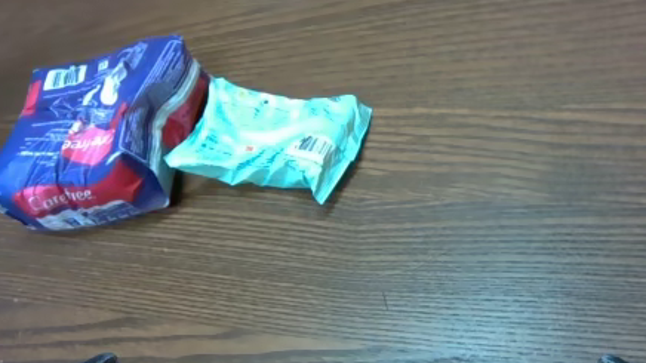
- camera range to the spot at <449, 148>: 30 cm.
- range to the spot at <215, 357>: 27 cm.
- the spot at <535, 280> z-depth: 25 cm.
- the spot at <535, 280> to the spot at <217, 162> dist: 20 cm.
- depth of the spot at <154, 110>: 32 cm.
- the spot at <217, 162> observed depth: 31 cm.
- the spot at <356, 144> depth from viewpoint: 32 cm.
